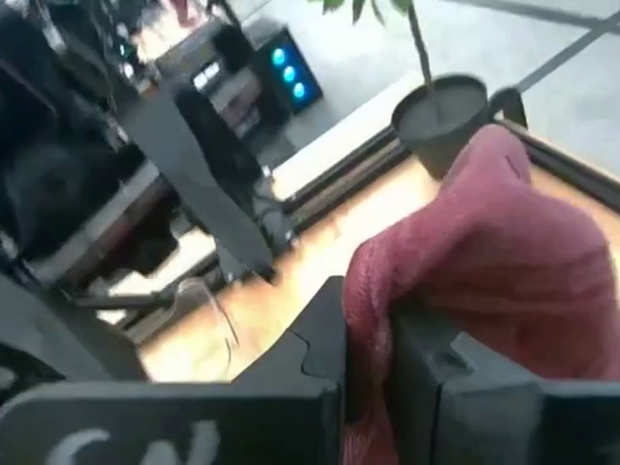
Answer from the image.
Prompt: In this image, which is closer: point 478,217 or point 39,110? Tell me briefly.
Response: I'd say point 478,217.

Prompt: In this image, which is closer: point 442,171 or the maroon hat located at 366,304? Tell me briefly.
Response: I'd say the maroon hat located at 366,304.

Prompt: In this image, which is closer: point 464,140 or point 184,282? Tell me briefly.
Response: I'd say point 464,140.

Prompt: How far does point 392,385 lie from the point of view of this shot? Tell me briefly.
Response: Its depth is about 88 millimeters.

